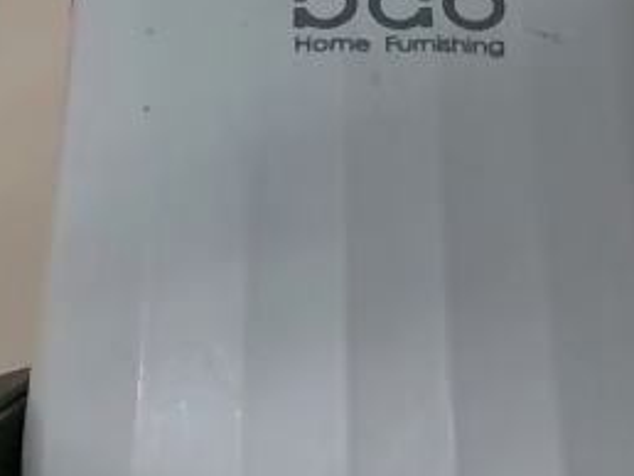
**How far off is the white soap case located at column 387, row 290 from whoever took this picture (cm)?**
7.7 centimetres

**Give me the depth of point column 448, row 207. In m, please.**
0.080 metres

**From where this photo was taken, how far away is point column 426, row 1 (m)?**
0.091 metres

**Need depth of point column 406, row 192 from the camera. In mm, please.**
81 millimetres

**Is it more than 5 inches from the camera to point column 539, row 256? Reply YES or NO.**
NO

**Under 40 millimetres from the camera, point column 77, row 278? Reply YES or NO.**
NO

